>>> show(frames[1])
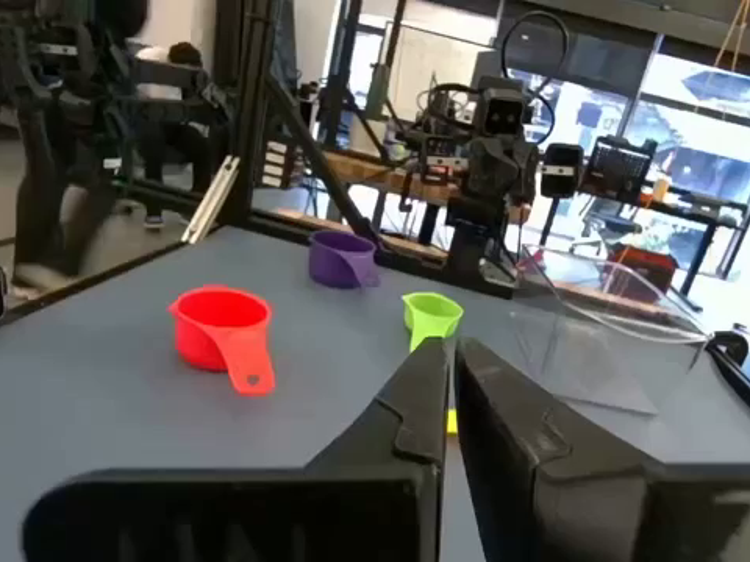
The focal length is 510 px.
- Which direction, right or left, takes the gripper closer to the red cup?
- left
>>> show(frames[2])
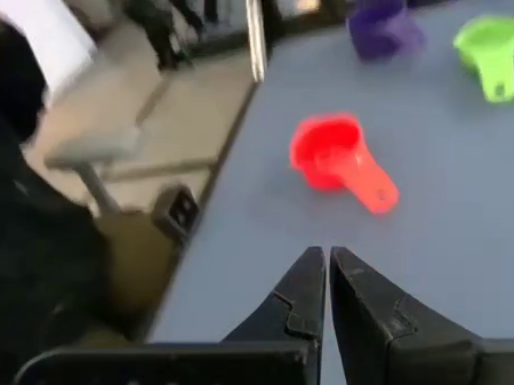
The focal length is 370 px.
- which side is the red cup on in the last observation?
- right
